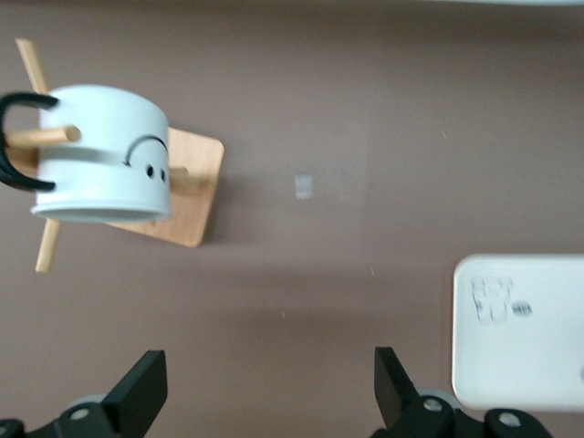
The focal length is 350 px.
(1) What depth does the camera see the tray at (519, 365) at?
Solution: 512 millimetres.
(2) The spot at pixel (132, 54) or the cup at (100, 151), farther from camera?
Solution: The spot at pixel (132, 54).
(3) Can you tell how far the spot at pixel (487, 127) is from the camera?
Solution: 509 millimetres.
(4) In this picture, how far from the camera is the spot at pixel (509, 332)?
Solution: 512 millimetres.
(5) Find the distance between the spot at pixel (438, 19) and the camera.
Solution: 506 millimetres.
